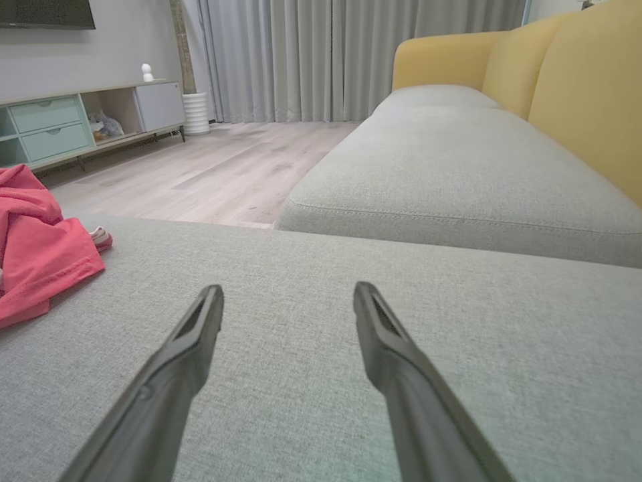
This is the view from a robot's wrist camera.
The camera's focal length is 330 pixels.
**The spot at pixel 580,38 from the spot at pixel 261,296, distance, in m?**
1.185

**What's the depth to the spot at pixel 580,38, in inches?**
37.9

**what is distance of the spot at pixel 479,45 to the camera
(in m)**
2.312

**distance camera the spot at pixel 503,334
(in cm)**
20.4

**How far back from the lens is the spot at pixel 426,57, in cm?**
252.6

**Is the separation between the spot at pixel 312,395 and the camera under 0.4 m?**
yes

